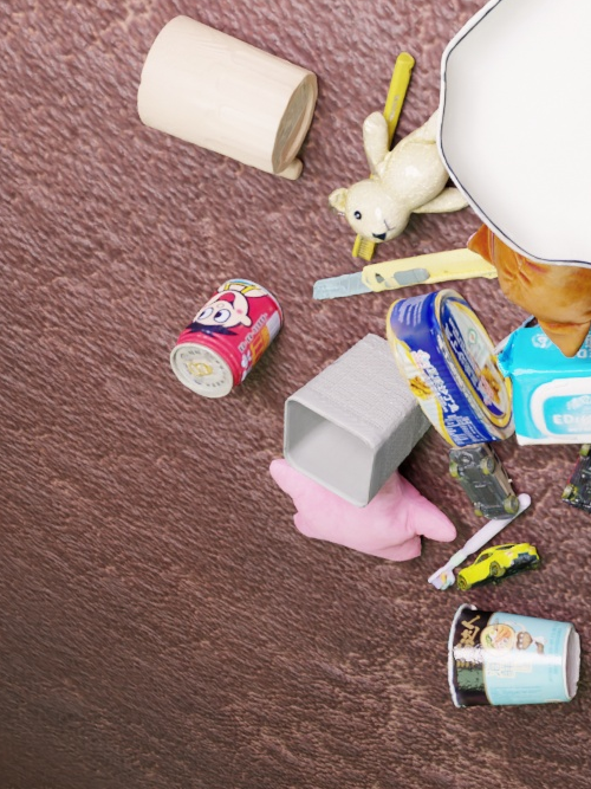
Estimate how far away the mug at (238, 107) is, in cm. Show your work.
Opposite edges: (144, 61), (310, 126)
Real span across the view ≈ 13.2 cm
Span in the image = √((310 - 144)² + (126 - 61)²) = 178 px
Focal length ≈ 1080 px
Depth = focal length · real span / span in the image = 1080 · 13.2 / 178 = 80.1 cm
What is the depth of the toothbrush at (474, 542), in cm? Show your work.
Opposite edges: (434, 586), (529, 495)
Real span across the view ≈ 13.2 cm
Span in the image = √((529 - 434)² + (586 - 495)²) = 132 px
Depth = focal length · real span / span in the image = 1080 · 13.2 / 132 = 108.0 cm
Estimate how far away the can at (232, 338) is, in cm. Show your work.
Opposite edges: (263, 286), (186, 388)
Real span across the view ≈ 11.2 cm
Span in the image = √((263 - 186)² + (388 - 286)²) = 128 px
Depth = focal length · real span / span in the image = 1080 · 11.2 / 128 = 94.5 cm
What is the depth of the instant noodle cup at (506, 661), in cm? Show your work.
Opposite edges: (448, 655), (581, 655)
Real span across the view ≈ 13.9 cm
Span in the image = 581 - 448 = 133 px
Depth = focal length · real span / span in the image = 1080 · 13.9 / 133 = 112.9 cm
